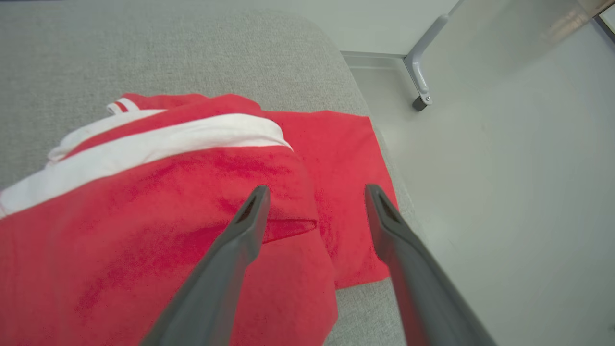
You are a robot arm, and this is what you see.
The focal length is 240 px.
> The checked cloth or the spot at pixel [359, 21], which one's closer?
checked cloth not found
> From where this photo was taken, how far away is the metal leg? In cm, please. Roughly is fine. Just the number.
84
